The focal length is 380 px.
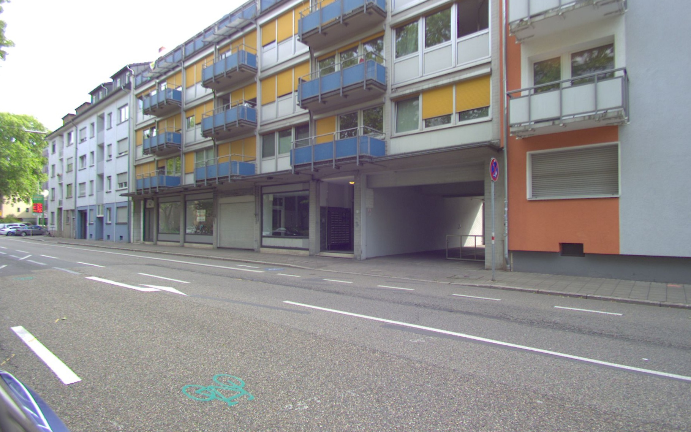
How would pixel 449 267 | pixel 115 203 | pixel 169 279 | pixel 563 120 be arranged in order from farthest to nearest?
pixel 115 203
pixel 449 267
pixel 169 279
pixel 563 120

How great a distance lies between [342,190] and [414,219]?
149 inches

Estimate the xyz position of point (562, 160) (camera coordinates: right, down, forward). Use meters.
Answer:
(6.08, -1.50, 10.83)

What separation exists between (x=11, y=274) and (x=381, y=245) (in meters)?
12.9

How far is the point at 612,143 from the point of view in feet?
32.5

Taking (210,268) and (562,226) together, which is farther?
(210,268)

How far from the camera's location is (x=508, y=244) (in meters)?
11.2

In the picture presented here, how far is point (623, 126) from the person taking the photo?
31.8ft

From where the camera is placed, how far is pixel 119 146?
31.9 meters

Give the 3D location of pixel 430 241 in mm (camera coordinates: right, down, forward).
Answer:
(4428, 1307, 19829)

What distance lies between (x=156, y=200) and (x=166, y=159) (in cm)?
318

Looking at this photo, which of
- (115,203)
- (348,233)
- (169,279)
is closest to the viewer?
(169,279)

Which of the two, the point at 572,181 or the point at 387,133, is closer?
the point at 572,181

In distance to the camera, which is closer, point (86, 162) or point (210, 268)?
point (210, 268)

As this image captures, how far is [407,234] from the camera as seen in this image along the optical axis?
59.0 feet

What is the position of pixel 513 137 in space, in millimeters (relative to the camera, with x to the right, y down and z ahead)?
(4948, -2242, 11315)

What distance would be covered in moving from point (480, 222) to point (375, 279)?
1644cm

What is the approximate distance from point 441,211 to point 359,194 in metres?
7.35

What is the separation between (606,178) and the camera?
1016cm

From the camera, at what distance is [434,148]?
39.8 feet

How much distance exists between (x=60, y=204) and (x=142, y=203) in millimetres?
24327

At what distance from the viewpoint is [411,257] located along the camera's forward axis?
1570cm

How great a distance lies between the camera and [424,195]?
19332 mm
